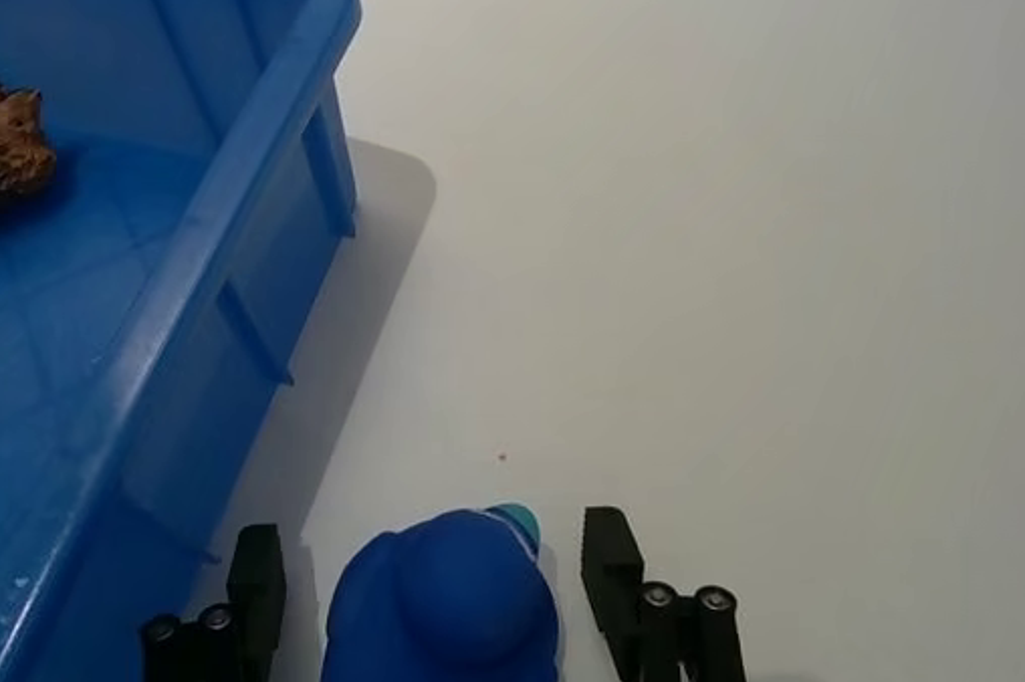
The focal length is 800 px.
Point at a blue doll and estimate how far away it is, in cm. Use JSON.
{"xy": [440, 622], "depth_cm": 13.8}
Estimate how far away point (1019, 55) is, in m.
0.234
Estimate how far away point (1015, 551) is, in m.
0.171
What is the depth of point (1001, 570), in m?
0.170
